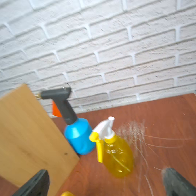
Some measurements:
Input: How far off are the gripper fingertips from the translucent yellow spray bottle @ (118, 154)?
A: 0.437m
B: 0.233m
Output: B
